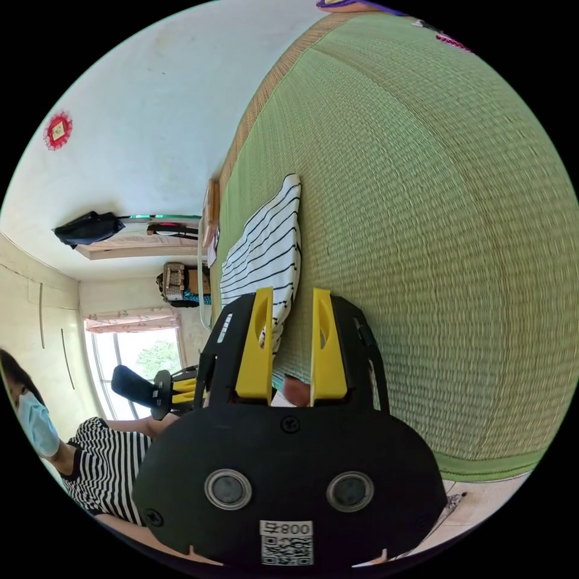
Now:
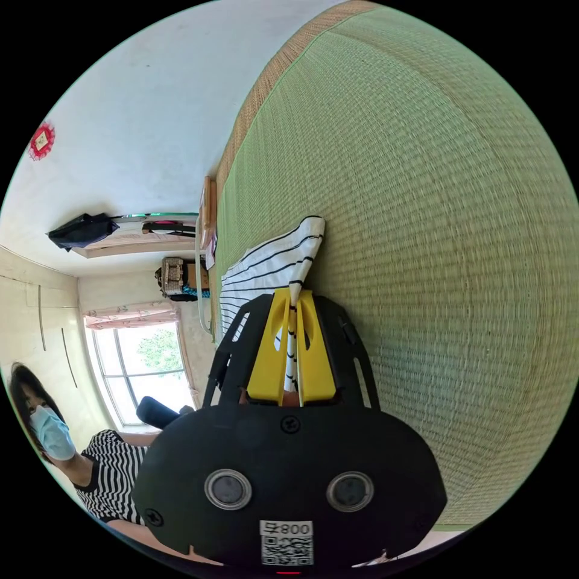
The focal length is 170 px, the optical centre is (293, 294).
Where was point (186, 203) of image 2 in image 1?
[190, 205]
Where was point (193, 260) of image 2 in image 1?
[195, 266]
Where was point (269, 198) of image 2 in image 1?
[266, 175]
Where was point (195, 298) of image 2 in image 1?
[195, 303]
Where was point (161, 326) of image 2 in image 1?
[161, 334]
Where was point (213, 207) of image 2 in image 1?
[216, 206]
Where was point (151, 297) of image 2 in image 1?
[152, 303]
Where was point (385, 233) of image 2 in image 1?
[340, 160]
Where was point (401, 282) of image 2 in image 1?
[353, 180]
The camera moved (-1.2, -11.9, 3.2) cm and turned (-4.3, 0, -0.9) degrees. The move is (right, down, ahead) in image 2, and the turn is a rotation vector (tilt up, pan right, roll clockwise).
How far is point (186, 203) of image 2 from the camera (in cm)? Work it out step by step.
Same point in image 1: (190, 205)
Lens distortion: too large to triangulate
Depth by eye ≈ 99.6 cm
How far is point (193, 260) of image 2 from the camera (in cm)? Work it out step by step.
Same point in image 1: (195, 266)
Lens distortion: too large to triangulate
Depth by eye ≈ 230.8 cm
